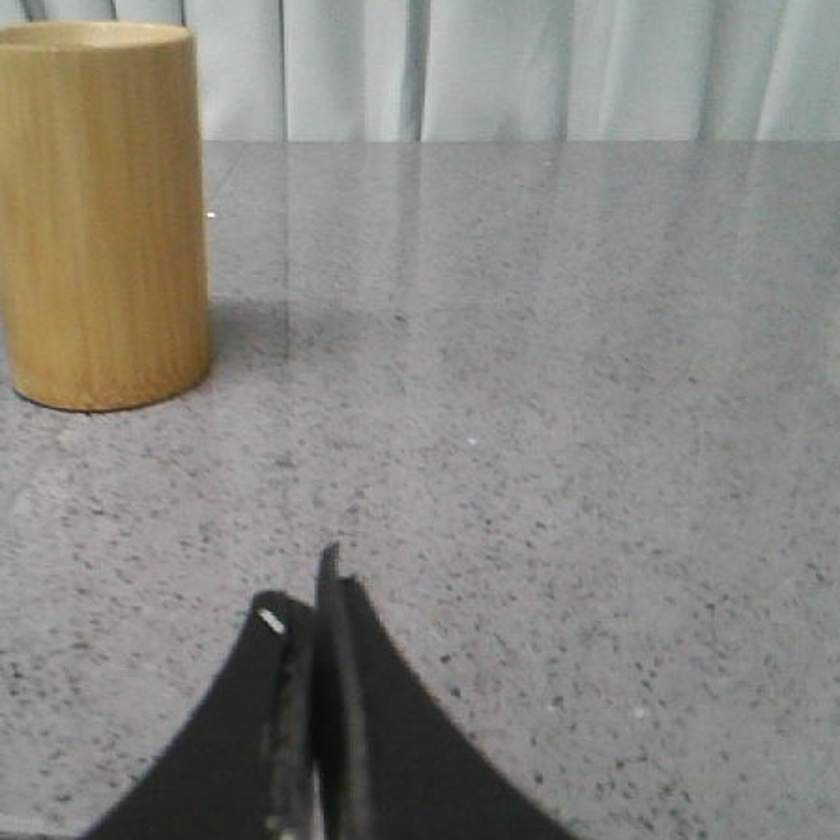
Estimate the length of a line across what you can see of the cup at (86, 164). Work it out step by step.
Actual span ~ 14.7 cm
Endpoints: (77, 24), (102, 408)
Apparent span = sqrt((102 - 77)**2 + (408 - 24)**2) = 385 px
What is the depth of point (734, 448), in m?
0.317
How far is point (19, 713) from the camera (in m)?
0.219
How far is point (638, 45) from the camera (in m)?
0.677
